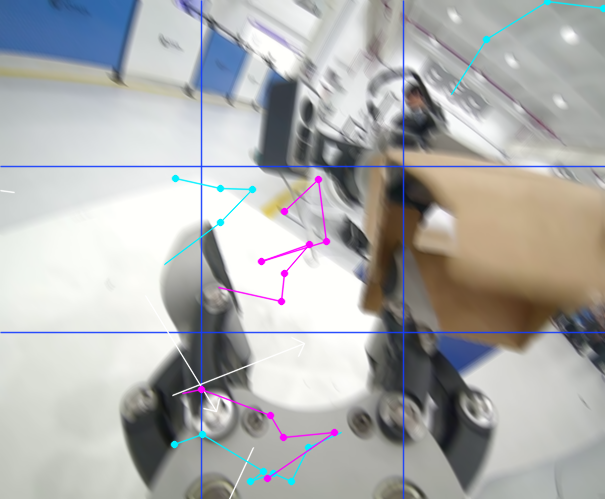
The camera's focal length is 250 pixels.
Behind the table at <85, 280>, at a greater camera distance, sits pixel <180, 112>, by 285 cm.
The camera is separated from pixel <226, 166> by 267 cm.
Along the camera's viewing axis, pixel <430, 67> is 612 cm out.
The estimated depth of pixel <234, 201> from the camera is 67 cm.
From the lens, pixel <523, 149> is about 607 cm away.
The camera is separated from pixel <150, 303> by 34 cm.
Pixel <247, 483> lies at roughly 5 cm from the camera.
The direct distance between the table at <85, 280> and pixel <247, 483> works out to 38 cm.
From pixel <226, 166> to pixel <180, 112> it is 127 cm.
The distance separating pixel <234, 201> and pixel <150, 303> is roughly 39 cm.
